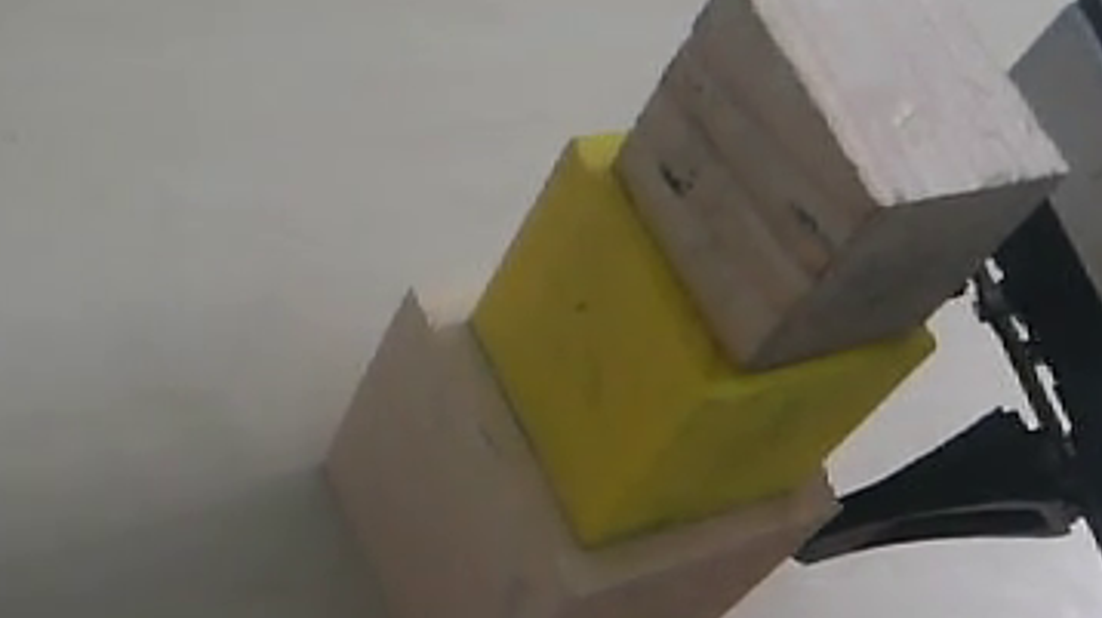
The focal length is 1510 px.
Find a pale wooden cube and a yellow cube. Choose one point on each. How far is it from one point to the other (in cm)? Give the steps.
Pale wooden cube: pixel (835, 155), depth: about 24.4 cm
Yellow cube: pixel (644, 419), depth: about 28.7 cm
Gap across the image: about 5.1 cm
Depth gap = 28.7 - 24.4 = 4.3 cm
Distance = sqrt(gap across the image^2 + depth gap^2) = sqrt(5.1^2 + 4.3^2) = 6.7 cm
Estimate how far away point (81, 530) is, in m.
0.355
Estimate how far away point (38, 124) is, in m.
0.400
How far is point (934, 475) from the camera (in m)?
0.359
